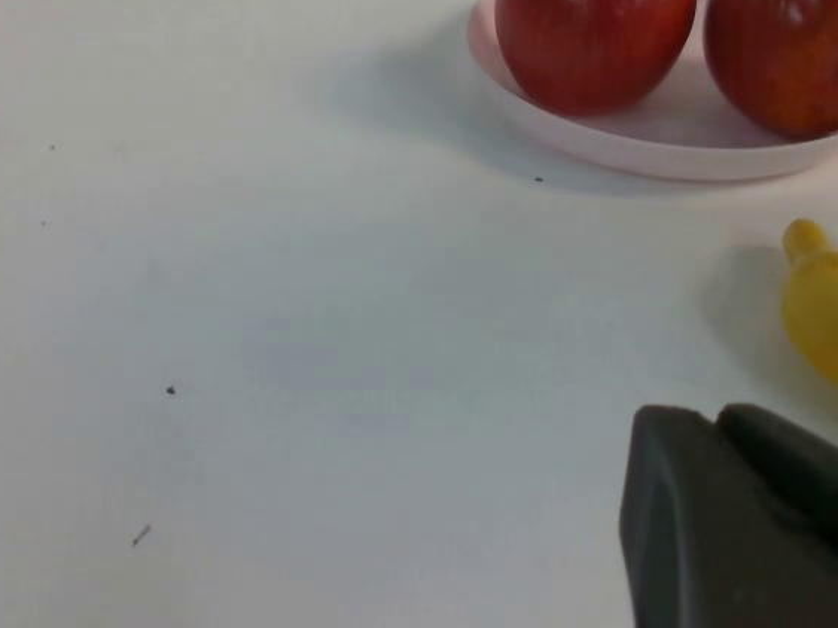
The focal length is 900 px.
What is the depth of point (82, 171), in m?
0.38
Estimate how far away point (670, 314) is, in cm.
30.1
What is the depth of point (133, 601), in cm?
23.2
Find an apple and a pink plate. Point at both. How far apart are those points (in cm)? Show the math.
Apple: pixel (594, 6), depth ≈ 34.0 cm
Pink plate: pixel (683, 133), depth ≈ 37.7 cm
Offset in the image plane ≈ 6.3 cm
Depth offset = 37.7 - 34.0 = 3.7 cm
Distance = √(offset in the image plane² + depth offset²) = √(6.3² + 3.7²) = 7.3 cm
